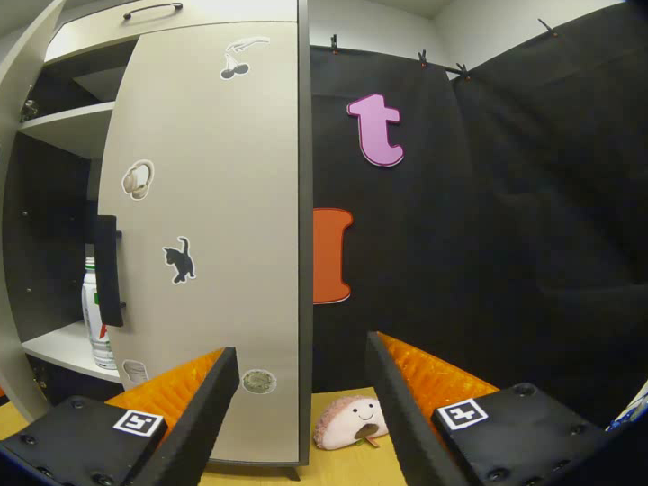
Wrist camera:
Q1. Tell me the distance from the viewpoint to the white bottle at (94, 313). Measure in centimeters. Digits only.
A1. 27.2

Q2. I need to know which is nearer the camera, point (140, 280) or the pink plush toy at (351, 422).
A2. point (140, 280)

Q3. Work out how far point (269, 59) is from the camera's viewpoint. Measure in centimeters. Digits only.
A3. 30.9

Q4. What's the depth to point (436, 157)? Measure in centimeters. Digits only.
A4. 91.1

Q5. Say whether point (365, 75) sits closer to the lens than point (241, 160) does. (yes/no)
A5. No.

